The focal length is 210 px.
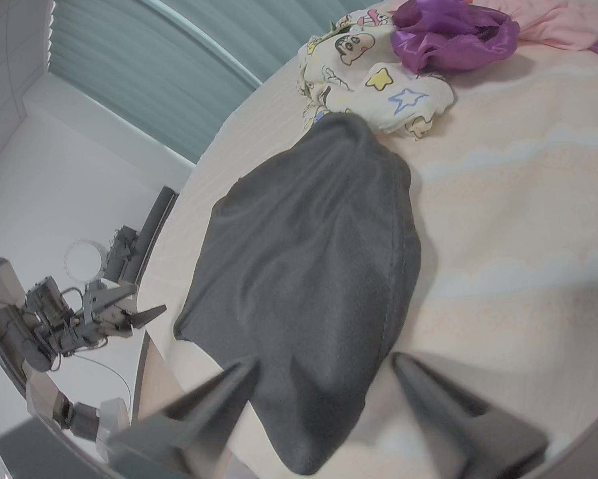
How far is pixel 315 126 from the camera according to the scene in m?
0.185

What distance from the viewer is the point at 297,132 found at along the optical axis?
30.1 cm

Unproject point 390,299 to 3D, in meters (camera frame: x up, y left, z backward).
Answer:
(-0.028, -0.043, -0.089)

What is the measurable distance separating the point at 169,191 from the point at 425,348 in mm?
2834

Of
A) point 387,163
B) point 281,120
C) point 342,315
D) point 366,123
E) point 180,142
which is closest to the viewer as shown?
point 342,315

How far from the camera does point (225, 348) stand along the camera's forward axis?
18.6 cm

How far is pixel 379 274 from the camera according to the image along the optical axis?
0.310 feet

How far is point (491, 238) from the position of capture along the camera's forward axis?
0.076 metres

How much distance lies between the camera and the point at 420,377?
72 mm

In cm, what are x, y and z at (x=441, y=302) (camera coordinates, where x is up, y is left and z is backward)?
(-2.9, -6.8, -8.2)

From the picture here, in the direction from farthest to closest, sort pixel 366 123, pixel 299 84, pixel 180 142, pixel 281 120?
pixel 180 142 > pixel 281 120 > pixel 299 84 > pixel 366 123

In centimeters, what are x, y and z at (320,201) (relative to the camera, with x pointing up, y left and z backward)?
(2.9, -1.6, -15.5)

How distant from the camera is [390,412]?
0.073 m

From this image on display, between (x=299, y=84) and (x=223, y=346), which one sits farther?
(x=299, y=84)

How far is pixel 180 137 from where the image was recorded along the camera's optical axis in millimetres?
2110

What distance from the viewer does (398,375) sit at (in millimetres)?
81

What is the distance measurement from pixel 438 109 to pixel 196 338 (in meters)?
0.345

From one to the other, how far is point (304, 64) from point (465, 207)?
286 millimetres

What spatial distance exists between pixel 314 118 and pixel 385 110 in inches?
4.96

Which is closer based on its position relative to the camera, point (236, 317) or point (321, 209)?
point (321, 209)

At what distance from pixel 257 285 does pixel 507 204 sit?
0.183m

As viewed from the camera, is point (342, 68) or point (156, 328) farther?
point (156, 328)

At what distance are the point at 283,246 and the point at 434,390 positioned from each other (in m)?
0.144
